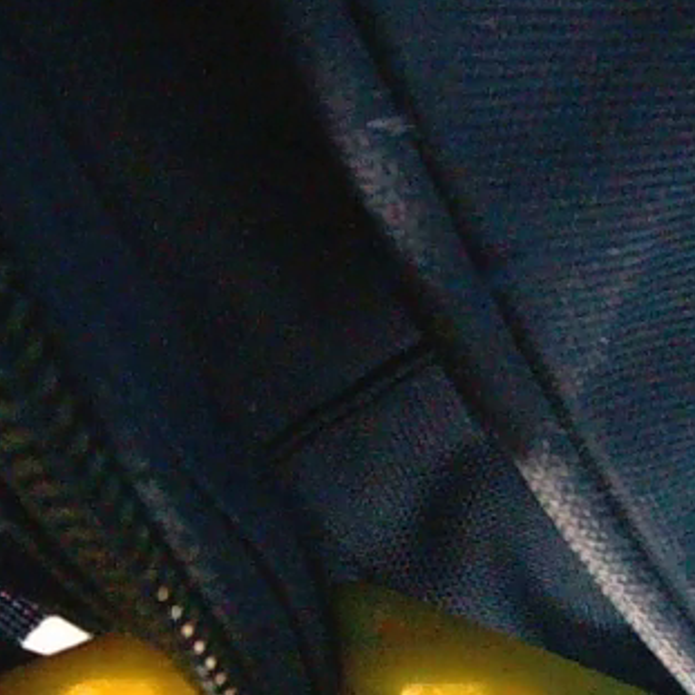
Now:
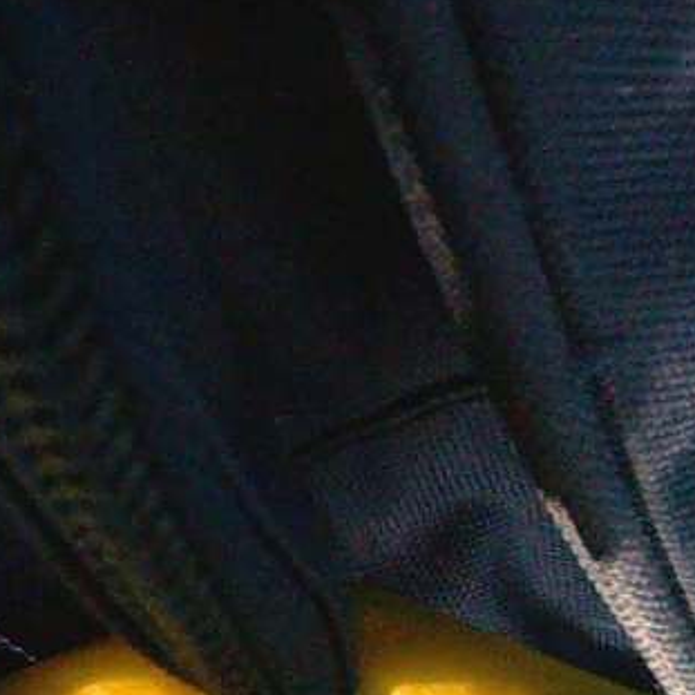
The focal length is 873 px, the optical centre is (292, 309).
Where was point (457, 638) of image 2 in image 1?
on the gripper
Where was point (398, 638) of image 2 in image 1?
on the gripper
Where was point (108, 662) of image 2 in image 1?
on the gripper
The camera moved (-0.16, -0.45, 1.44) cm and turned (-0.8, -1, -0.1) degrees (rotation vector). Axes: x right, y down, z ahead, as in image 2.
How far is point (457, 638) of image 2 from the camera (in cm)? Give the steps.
In image 1: it moves with the camera, so can't triangulate
Depth ≈ 7.6 cm
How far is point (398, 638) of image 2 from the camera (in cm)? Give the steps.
In image 1: it moves with the camera, so can't triangulate
Depth ≈ 7.6 cm
